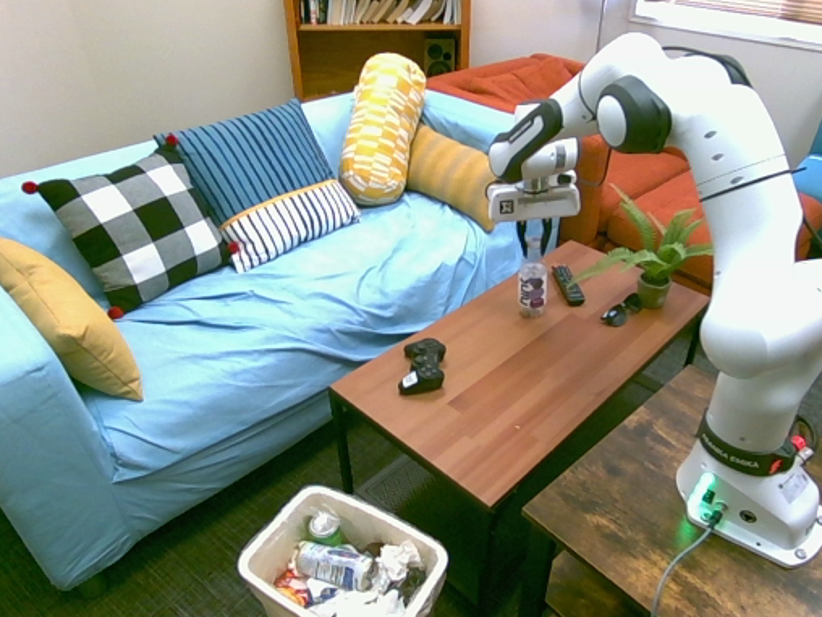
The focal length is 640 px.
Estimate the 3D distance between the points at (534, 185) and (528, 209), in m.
0.070
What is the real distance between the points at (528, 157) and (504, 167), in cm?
6.9
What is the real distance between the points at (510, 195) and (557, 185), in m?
0.101
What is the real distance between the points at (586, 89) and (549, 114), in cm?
7.7
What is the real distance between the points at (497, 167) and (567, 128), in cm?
20.0
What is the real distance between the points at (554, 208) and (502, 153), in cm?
24.8
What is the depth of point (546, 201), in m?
1.389
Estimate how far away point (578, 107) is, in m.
1.021
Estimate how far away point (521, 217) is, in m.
1.406
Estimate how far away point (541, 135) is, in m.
1.085
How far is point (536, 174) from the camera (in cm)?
122.5
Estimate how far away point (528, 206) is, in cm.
139.2
